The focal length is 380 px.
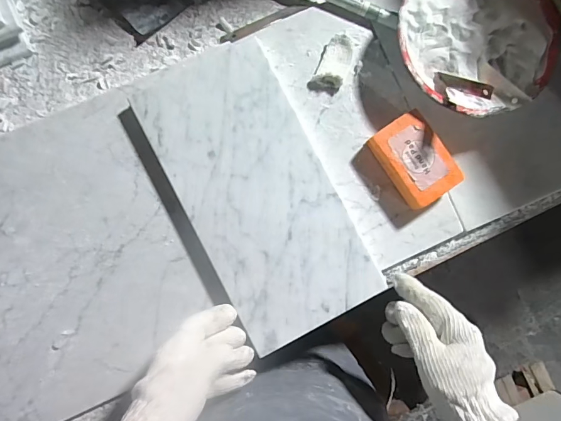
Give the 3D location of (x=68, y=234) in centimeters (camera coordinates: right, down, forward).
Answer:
(-22.7, 2.6, 40.9)

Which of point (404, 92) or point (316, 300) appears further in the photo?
point (404, 92)

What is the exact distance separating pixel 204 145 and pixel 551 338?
139.1 cm

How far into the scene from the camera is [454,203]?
1.426ft

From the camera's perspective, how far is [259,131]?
408mm

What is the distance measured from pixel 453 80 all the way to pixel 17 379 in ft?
1.822

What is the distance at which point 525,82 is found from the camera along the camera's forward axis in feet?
1.307

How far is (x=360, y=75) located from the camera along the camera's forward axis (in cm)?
43.7

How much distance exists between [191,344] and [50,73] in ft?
1.115

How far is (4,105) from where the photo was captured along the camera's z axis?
16.82 inches

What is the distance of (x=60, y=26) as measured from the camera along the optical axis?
436mm

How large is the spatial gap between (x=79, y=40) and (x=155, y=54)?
8.7 cm

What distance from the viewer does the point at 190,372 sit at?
314 mm

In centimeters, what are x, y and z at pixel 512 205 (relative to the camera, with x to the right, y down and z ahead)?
(27.0, -0.5, 44.5)

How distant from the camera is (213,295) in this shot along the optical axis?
406 millimetres

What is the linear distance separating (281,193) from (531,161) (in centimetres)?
30.1

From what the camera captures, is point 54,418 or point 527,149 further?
point 527,149

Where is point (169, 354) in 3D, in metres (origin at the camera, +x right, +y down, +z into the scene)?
(-0.095, 0.124, 0.328)

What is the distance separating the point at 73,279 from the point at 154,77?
0.237 meters

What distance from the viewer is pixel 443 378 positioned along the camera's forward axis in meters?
0.331
